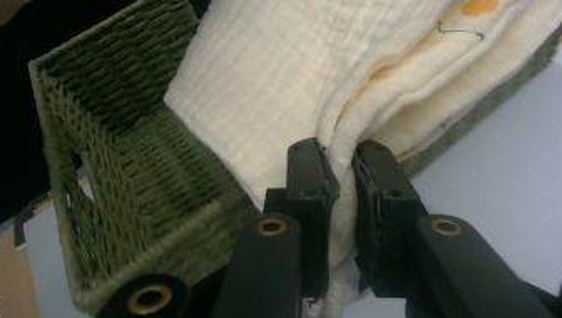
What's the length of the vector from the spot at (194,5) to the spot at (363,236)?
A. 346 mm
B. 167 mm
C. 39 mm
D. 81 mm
A
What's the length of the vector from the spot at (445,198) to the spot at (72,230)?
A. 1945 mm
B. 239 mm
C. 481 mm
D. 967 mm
B
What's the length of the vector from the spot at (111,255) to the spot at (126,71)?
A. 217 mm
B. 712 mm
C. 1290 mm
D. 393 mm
A
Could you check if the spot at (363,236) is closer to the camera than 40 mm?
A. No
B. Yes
A
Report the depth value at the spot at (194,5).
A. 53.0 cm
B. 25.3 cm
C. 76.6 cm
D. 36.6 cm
D
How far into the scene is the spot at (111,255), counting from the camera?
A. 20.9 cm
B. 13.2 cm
A
